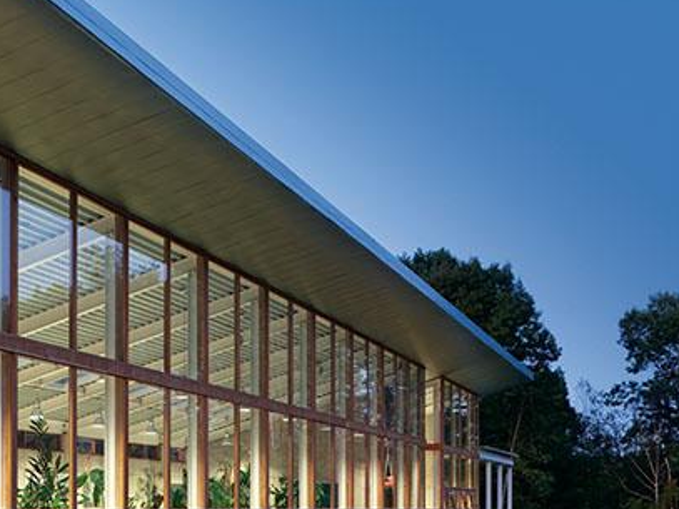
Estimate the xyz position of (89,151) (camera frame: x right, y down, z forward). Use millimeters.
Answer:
(-2622, -1084, 15818)

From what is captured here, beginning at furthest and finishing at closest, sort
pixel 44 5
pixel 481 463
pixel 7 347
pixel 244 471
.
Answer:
pixel 481 463, pixel 244 471, pixel 7 347, pixel 44 5

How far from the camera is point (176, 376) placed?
1941 cm

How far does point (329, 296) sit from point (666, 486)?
30.4 metres

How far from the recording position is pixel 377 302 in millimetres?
26529

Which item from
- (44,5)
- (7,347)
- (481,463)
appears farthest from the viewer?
(481,463)

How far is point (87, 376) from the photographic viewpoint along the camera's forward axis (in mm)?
17004

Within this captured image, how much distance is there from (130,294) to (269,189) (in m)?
2.14

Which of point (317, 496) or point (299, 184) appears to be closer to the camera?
point (299, 184)

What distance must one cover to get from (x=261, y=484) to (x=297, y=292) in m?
3.51

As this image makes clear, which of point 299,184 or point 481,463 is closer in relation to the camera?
point 299,184

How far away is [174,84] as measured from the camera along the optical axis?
1504 centimetres

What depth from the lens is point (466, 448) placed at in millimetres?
38495

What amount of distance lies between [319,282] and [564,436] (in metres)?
31.1

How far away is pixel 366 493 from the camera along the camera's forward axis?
28.3m

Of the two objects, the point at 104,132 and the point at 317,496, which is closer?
the point at 104,132

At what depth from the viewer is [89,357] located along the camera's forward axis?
16924mm

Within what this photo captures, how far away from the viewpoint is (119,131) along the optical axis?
15493 mm

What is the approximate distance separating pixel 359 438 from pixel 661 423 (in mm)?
31276

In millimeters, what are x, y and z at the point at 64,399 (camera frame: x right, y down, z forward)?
(-2978, 1573, 16352)

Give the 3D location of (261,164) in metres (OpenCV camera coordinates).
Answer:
(-0.91, -1.05, 17.66)

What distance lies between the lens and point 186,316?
2017 centimetres

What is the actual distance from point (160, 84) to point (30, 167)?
2303 mm
